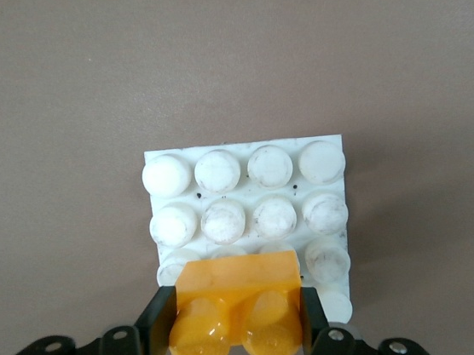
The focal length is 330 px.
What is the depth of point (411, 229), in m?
0.226
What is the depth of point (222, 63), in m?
0.209
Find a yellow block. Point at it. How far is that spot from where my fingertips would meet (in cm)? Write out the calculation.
Where the fingertips would meet: pixel (237, 303), depth ≈ 16.4 cm
Yellow block: pixel (239, 300), depth ≈ 15.2 cm
Ahead = object depth - fingertip depth = 15.2 - 16.4 = -1.2 cm
Right of the fingertips ≈ 0.2 cm
Down from the fingertips ≈ -0.6 cm
Total distance = √(ahead² + right² + down²) = √((-1.2)² + 0.2² + (-0.6)²) = 1.4 cm
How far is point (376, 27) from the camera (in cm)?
20.6
